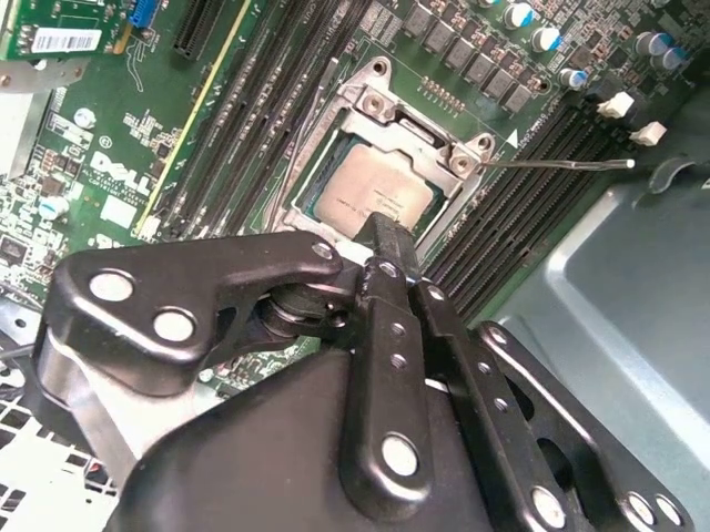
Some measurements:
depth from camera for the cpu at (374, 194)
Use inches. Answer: It's 7.7 inches away.
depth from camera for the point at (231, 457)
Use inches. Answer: It's 2.2 inches away.
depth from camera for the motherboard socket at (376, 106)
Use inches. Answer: It's 7.2 inches away.
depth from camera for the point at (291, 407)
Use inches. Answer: It's 2.7 inches away.
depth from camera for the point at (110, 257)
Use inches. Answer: It's 2.9 inches away.
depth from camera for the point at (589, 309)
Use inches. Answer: It's 7.4 inches away.
